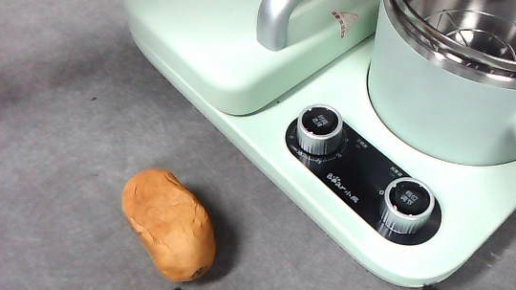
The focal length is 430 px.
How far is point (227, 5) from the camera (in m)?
0.350
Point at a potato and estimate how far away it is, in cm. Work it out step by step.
Pixel: (167, 217)
Edges: (139, 172), (202, 273)
Span in the image = √((202 - 139)² + (273 - 172)²) = 119 px
Real span ≈ 9.1 cm
Distance = focal length × real span / span in the image = 430 × 9.1 / 119 = 32.9 cm
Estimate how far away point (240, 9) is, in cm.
34.8
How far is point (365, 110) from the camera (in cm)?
34.5
